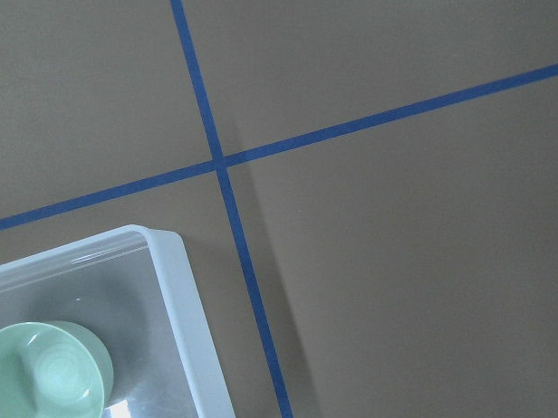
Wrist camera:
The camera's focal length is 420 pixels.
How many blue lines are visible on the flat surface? Two
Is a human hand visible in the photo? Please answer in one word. No
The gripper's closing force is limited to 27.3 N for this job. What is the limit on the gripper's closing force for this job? The gripper's closing force is limited to 27.3 N.
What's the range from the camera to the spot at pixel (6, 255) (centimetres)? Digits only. 38.4
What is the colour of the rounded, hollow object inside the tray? Pale green
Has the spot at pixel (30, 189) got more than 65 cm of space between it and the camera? No
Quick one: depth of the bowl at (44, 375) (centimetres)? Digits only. 38.1
